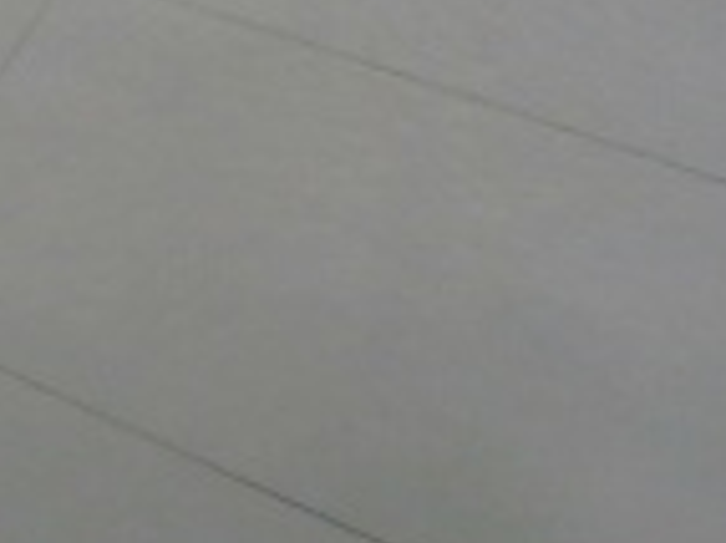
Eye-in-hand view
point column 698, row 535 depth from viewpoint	199 millimetres
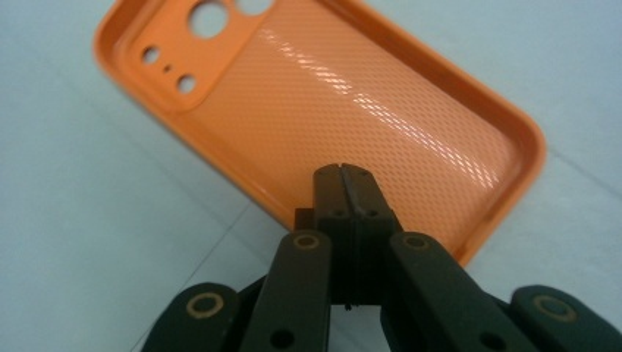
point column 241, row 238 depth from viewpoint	120 millimetres
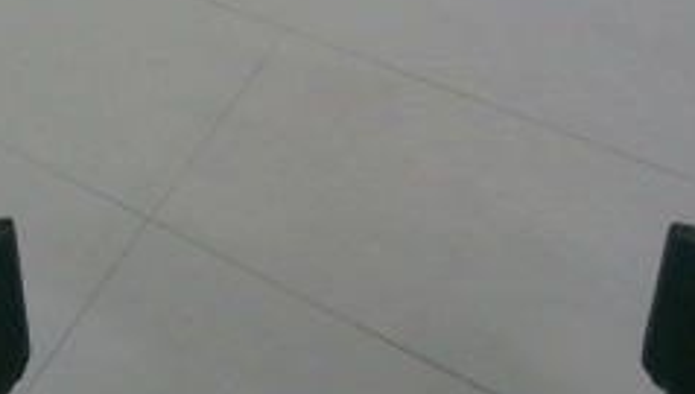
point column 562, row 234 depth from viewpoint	207 millimetres
